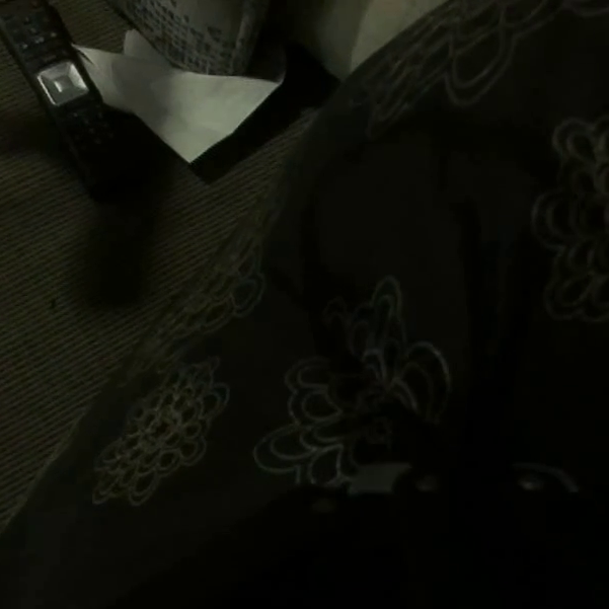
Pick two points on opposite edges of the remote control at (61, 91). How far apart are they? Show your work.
Real size ≈ 4.6 cm
Edges: (41, 104), (89, 76)
Size in pixels = √((89 - 41)² + (104 - 76)²) = 56 px
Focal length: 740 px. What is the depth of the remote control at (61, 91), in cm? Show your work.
Depth = focal length · real size / size in pixels = 740 · 4.6 / 56 = 60.8 cm
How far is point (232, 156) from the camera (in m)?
0.650
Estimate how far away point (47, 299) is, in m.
0.606
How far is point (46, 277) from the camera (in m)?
0.610
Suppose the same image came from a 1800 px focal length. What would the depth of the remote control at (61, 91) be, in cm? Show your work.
Depth = focal length · real size / size in pixels = 1800 · 4.6 / 56 = 147.9 cm
